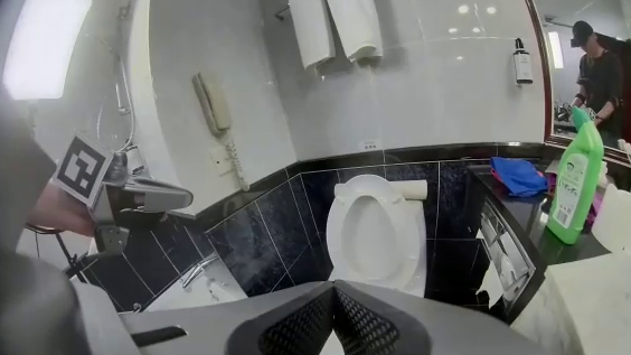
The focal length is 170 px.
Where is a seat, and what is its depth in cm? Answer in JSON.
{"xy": [377, 224], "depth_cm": 60.6}
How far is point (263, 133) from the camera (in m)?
0.69
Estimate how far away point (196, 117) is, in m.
0.42
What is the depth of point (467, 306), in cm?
77.0
